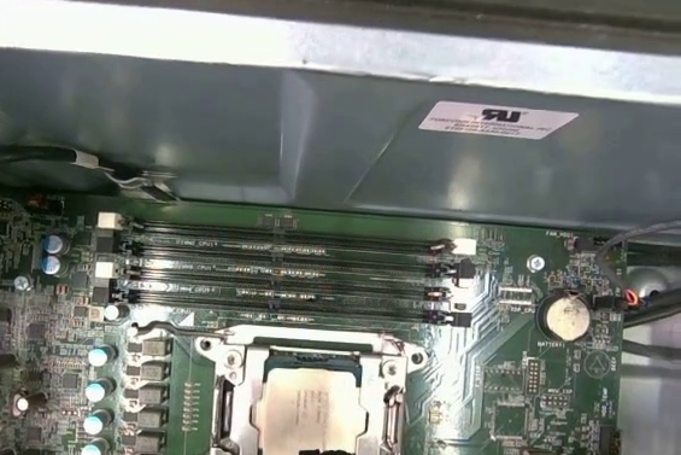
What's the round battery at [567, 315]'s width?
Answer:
Approximately 2.4cm
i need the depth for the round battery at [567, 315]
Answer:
Approximately 21.2cm
